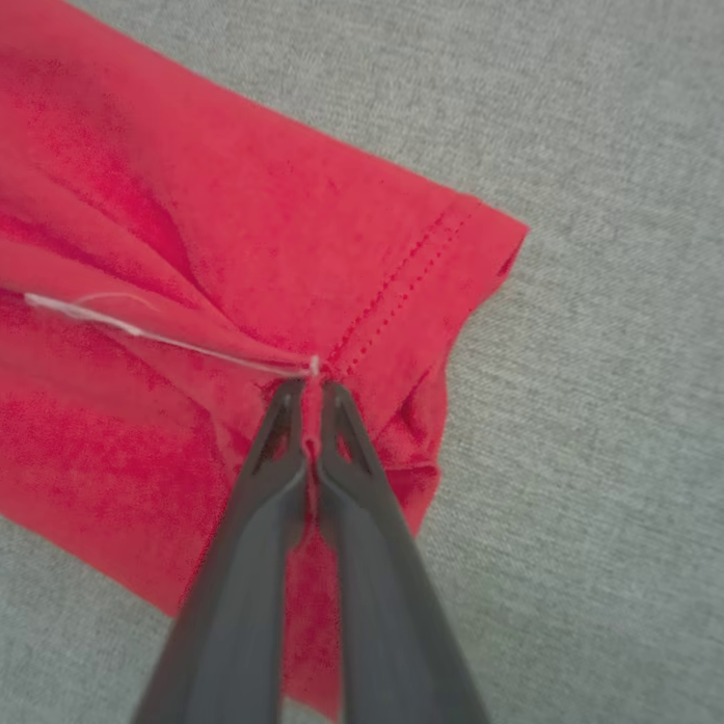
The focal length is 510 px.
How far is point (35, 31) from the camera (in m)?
0.131
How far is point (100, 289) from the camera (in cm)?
11.9
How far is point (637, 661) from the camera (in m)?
0.113
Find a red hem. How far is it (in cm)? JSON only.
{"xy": [397, 288], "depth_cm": 11.4}
